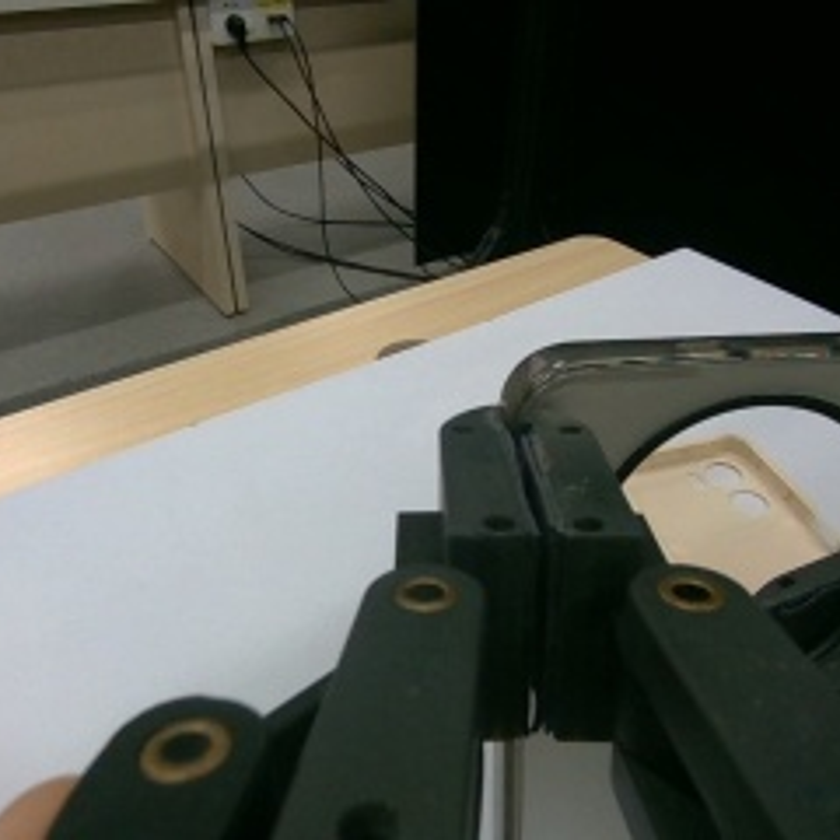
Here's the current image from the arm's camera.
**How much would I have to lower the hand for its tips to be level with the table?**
I'd estimate 0.169m.

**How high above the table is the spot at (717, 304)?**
Its height is 0.000m.

